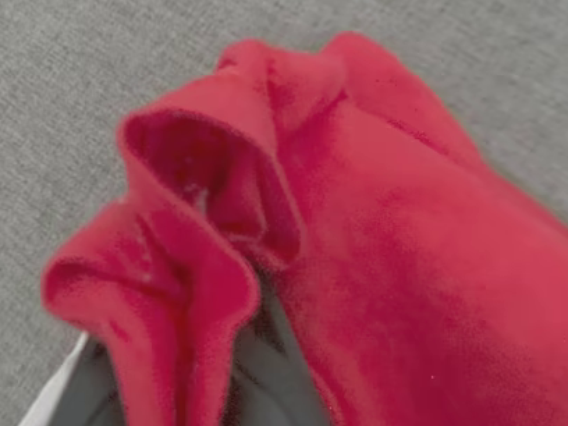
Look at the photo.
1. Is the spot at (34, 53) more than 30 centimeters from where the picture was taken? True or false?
false
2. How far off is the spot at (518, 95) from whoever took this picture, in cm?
15.9 centimeters from the camera.
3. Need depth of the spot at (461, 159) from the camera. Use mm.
Close to 151 millimeters.
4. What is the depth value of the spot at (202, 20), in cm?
That's 16.3 centimeters.
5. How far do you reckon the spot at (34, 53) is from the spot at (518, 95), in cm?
Roughly 11.5 centimeters in a straight line.
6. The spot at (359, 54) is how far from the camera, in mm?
It's 157 millimeters away.
